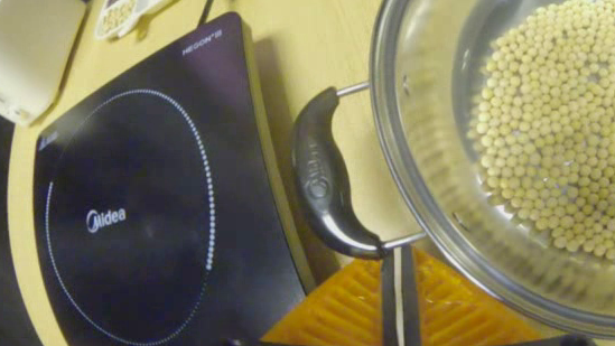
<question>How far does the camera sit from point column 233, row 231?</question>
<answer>175 mm</answer>
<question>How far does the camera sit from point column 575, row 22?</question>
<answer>164 mm</answer>
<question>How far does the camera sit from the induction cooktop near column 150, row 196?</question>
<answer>202 mm</answer>
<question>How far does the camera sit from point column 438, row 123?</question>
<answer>172 mm</answer>
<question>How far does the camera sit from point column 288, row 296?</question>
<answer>155 mm</answer>
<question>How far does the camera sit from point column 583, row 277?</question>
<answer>132 mm</answer>
